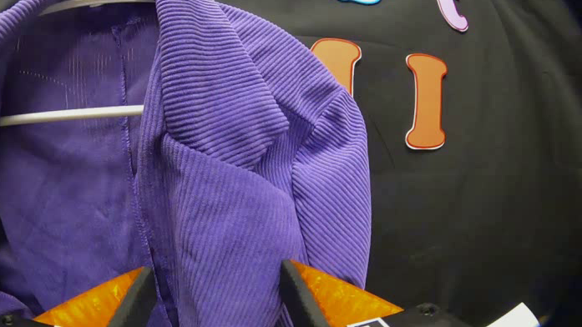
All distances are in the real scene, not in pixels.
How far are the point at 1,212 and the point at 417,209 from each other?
90.4cm

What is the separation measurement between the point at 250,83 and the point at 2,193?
211mm

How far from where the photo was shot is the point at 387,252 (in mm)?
760

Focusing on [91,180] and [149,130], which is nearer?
[149,130]

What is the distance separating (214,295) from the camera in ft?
0.436

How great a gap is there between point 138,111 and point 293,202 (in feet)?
0.407

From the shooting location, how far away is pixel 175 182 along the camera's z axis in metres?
0.132

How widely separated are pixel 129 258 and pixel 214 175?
0.380ft

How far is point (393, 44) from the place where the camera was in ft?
2.171

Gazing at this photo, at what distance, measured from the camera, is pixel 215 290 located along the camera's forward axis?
13.4 cm

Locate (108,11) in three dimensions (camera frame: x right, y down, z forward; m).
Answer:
(-0.123, -0.130, 0.132)

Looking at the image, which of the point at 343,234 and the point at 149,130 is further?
the point at 343,234

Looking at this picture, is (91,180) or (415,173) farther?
(415,173)

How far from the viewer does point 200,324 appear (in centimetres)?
13.0

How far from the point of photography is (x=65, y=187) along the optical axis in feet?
0.471

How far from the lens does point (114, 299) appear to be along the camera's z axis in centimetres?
8.8

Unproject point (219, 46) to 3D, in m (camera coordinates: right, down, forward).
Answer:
(-0.039, -0.081, 0.144)

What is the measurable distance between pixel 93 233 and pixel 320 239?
0.558 ft

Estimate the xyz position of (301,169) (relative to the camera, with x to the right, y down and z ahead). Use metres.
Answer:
(0.008, 0.005, 0.200)

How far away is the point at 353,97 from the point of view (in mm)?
661

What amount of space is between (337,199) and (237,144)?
8.5 cm
